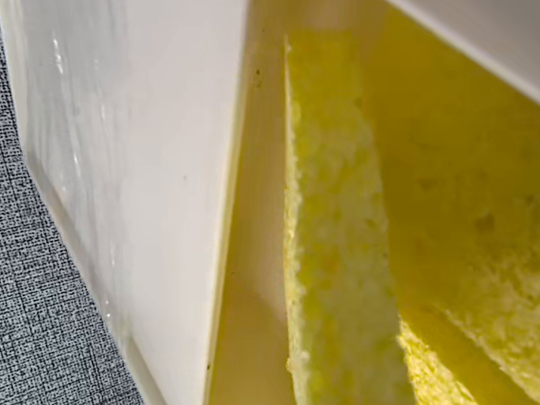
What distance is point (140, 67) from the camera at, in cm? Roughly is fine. 14 centimeters.
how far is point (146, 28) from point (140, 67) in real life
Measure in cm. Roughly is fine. 1 centimeter.
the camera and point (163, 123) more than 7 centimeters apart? Yes.
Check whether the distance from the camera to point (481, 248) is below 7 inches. Yes.
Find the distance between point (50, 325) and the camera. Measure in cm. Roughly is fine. 68 centimeters.
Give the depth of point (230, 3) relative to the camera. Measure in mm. 95 millimeters.
